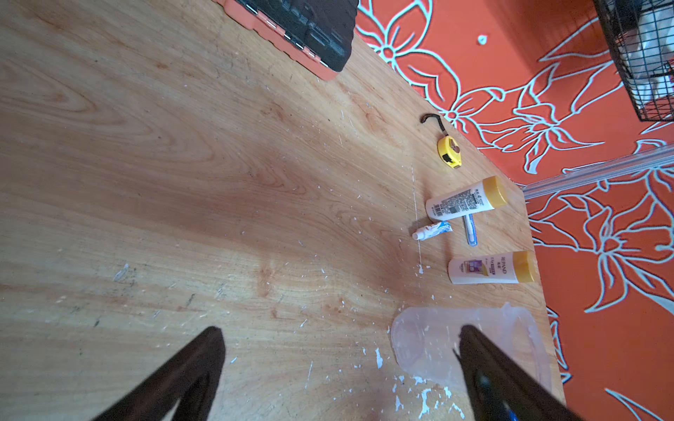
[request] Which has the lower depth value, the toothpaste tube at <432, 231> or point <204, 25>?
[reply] point <204, 25>
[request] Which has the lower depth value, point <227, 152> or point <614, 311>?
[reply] point <227, 152>
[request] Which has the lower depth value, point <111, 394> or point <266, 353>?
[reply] point <111, 394>
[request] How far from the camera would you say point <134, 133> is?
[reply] 19.6 centimetres
